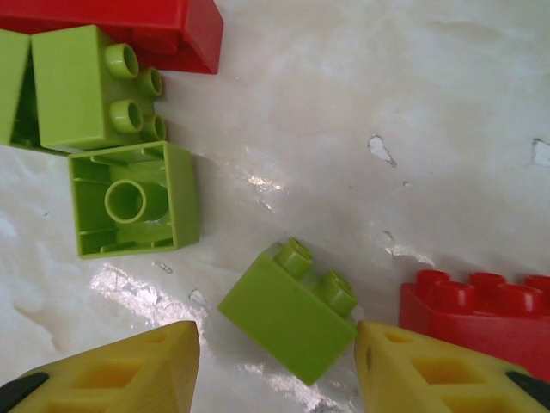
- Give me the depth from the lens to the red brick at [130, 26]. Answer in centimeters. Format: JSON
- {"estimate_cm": 9}
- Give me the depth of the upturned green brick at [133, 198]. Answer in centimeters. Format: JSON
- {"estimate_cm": 12}
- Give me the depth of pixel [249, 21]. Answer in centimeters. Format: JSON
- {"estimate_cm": 12}
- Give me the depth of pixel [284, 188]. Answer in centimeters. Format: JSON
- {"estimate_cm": 12}
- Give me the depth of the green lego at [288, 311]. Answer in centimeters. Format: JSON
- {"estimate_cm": 9}
